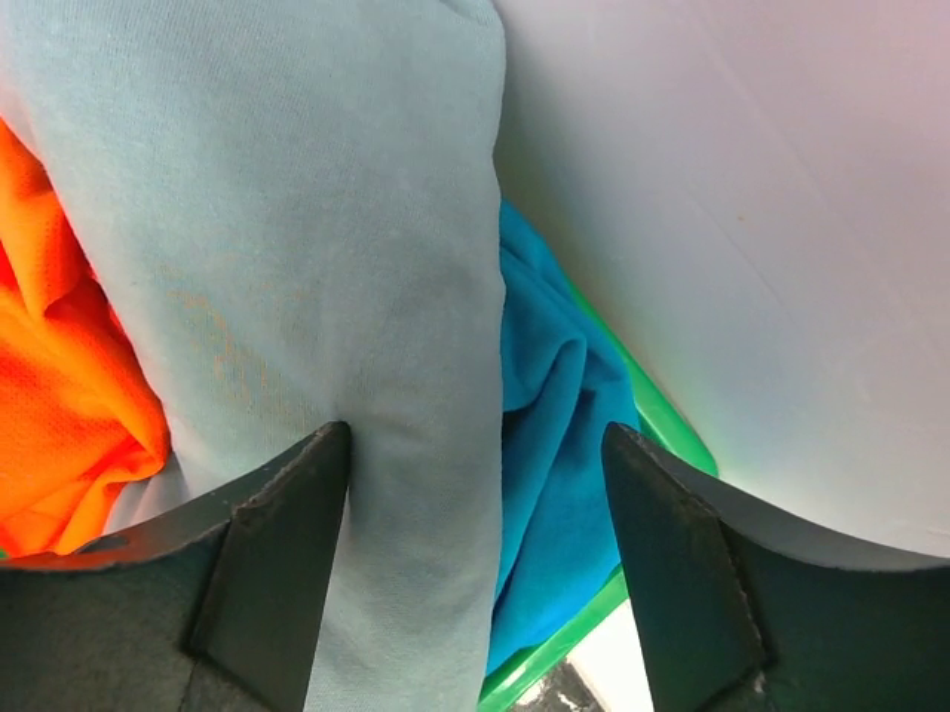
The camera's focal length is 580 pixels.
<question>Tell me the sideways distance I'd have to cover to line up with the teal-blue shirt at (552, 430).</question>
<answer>The lateral shift required before the jaws line up with the teal-blue shirt at (552, 430) is 0.023m to the right.</answer>
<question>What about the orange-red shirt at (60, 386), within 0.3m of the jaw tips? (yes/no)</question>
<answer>Yes.</answer>
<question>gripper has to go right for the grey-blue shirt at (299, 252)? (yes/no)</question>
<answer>No.</answer>
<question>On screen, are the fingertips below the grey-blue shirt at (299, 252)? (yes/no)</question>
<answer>Yes.</answer>
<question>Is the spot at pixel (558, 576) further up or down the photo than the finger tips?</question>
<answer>In the photo, the spot at pixel (558, 576) appears further down.</answer>
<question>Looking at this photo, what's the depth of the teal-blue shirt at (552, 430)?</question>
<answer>The teal-blue shirt at (552, 430) lies at roughly 0.169m from the camera.</answer>
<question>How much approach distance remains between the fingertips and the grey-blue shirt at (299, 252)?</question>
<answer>Ignoring sideways offset, the grey-blue shirt at (299, 252) is ahead of the fingertips along the approach axis by 0.019m.</answer>
